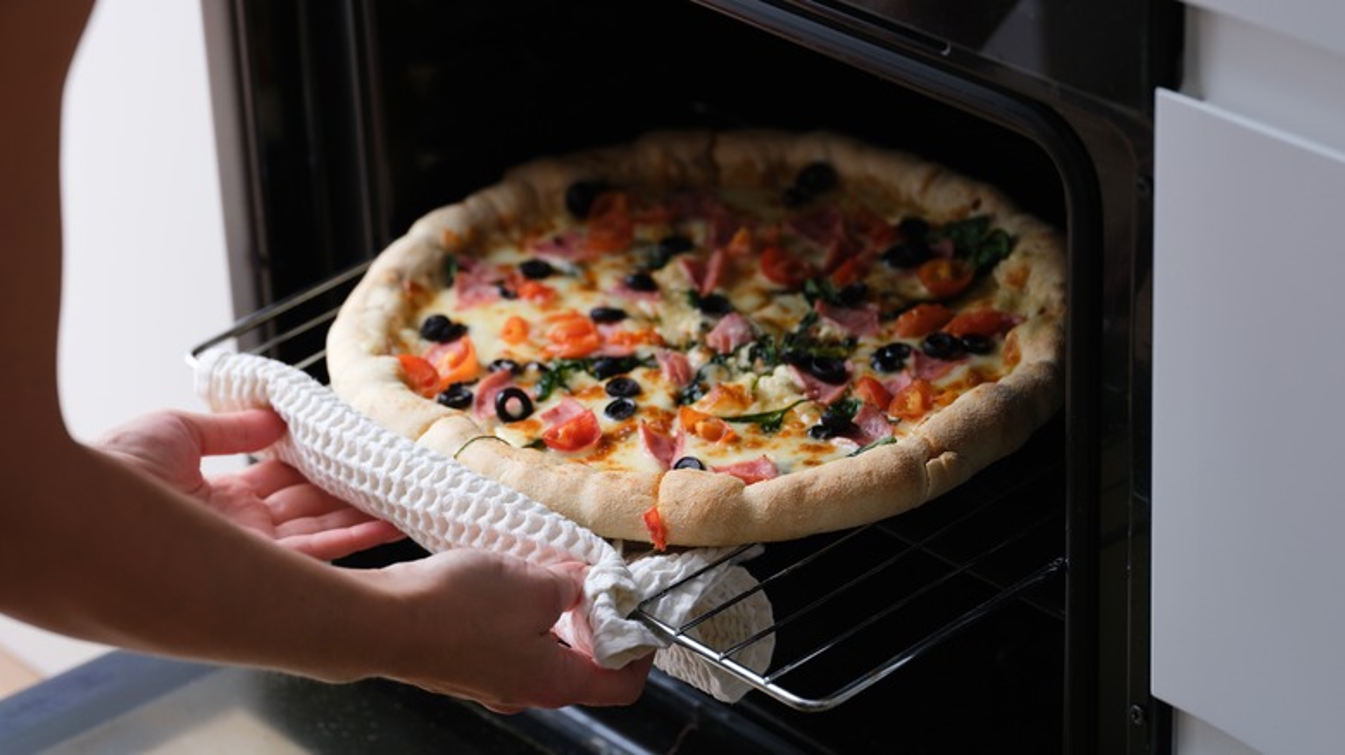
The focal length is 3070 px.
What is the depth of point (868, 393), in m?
1.325
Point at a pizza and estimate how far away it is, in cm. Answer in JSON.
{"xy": [716, 331], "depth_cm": 139.5}
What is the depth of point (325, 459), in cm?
128.5
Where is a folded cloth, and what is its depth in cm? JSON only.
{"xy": [495, 526], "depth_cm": 121.5}
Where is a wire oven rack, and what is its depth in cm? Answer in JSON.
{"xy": [823, 574], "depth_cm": 139.6}
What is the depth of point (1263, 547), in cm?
106.5
